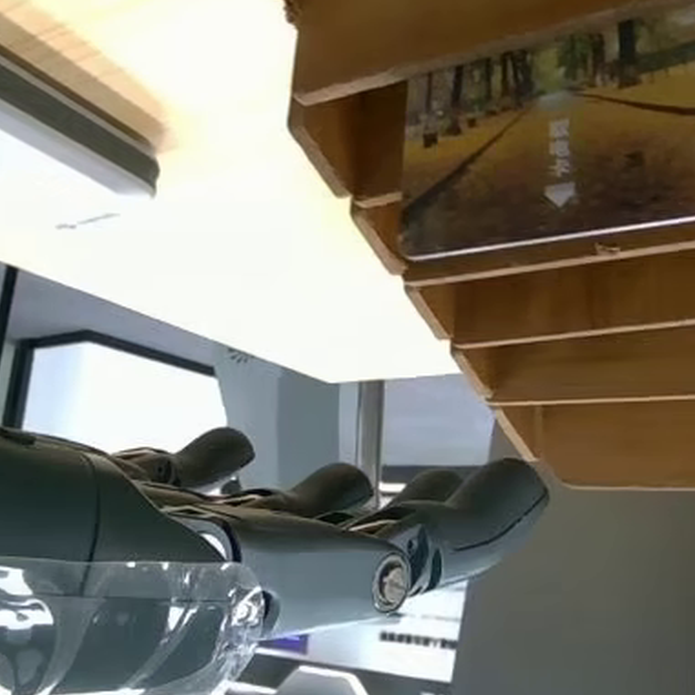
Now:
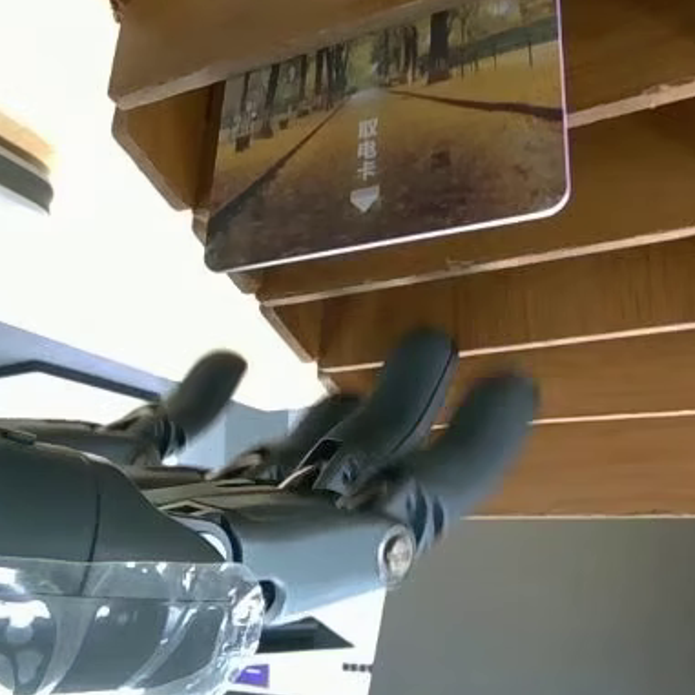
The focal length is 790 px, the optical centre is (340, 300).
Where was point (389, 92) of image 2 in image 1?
[578, 95]
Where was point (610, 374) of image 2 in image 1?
out of view
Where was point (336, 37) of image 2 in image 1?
[522, 42]
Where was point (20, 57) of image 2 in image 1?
[147, 45]
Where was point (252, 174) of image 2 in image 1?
[443, 168]
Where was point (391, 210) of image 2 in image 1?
[587, 205]
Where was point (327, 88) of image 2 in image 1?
[514, 90]
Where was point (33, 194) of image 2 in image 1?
[144, 174]
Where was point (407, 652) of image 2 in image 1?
[499, 616]
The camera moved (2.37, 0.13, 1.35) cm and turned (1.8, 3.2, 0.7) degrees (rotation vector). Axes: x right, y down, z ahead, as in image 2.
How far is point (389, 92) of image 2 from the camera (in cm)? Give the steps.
Match in image 1: (578, 95)
Lens distortion: small
Without the rotation = (578, 95) rotated by (-1.8, -3.2, -0.7) degrees = (527, 122)
Parallax in x = 527 - 389 = 138 px
Pixels from centre = 527 - 340 = 187 px
Depth = (focal length × move right - pixels from centre × move ahead) / parallax = (790 × 2.37 - 187 × 1.35) / 138 = (1872.3 - 252.45) / 138 = 1619.85 / 138 = 11.7 cm
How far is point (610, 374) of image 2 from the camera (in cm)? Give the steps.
Match in image 1: out of view, so can't triangulate
Depth by eye ≈ 18.1 cm
